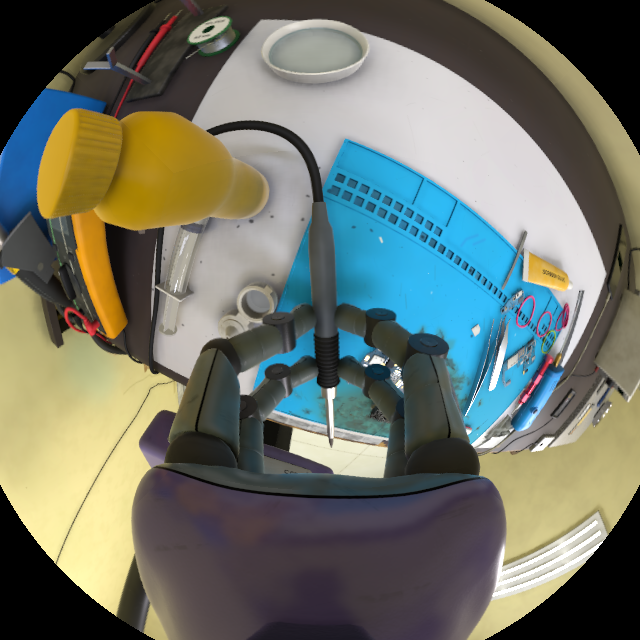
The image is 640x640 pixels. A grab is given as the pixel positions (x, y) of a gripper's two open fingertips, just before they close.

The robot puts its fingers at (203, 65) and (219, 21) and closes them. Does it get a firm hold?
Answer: Yes

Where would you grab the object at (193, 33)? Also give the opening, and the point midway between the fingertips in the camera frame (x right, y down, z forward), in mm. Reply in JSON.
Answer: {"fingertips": [[187, 57], [247, 24]], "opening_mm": 65, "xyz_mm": [-97, -263, 55]}

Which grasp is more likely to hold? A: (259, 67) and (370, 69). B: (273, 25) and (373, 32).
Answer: A

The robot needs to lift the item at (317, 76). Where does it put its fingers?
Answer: [[261, 63], [370, 56]]

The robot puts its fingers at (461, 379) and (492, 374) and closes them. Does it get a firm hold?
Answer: Yes

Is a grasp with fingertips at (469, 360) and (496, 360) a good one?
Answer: No

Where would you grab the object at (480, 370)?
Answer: [[468, 375], [488, 371]]

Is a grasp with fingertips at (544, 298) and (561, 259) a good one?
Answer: Yes

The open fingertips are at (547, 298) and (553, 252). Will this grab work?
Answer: Yes

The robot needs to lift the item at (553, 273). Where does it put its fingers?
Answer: [[539, 293], [547, 251]]

